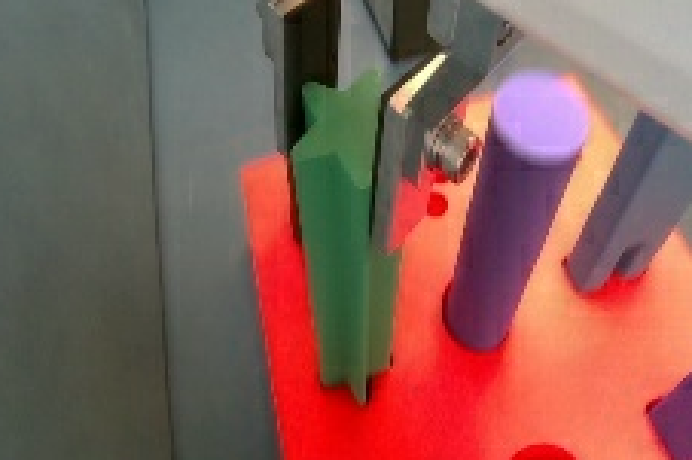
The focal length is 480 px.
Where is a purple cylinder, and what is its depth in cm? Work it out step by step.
Position in the image: (538, 126)
Opposite edges: (472, 201), (549, 220)
Span in pixels = √((549 − 472)² + (220 − 201)²) = 79 px
Real span ≈ 2.8 cm
Depth = focal length × real span / span in pixels = 480 × 2.8 / 79 = 17.0 cm
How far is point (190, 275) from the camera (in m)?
0.329
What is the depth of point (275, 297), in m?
0.259
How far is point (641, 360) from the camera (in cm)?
23.0
